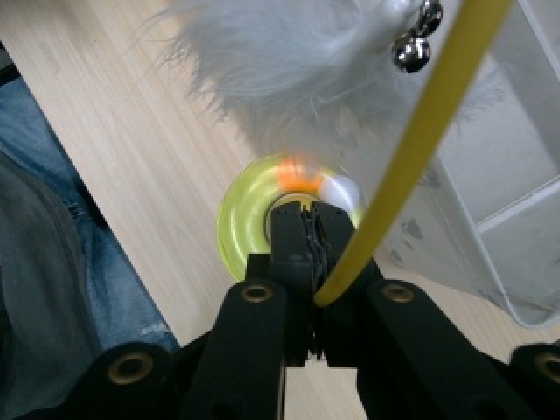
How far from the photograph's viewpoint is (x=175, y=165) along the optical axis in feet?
1.40

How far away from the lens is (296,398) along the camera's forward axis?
0.43 meters

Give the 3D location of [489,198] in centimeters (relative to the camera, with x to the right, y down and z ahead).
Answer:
(24.1, -1.3, 44.1)

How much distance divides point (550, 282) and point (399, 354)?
28.8cm

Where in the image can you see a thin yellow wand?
(417, 149)

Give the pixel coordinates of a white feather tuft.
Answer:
(296, 70)

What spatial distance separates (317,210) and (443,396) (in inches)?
3.28

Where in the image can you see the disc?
[244, 224]

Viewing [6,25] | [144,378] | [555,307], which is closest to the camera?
[144,378]

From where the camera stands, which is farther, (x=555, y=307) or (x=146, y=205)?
(x=146, y=205)

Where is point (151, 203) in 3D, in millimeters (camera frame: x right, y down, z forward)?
(-145, -7, 425)

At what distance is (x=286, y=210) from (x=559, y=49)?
469 mm

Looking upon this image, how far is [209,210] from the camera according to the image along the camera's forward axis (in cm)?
42.8

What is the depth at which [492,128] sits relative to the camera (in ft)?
1.44

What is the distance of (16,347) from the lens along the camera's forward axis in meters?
0.42

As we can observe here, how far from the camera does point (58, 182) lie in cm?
46.6

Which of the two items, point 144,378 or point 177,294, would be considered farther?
point 177,294

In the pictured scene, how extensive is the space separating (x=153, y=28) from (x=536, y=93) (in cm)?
44.4

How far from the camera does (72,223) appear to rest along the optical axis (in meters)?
0.44

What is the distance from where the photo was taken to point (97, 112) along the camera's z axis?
421mm
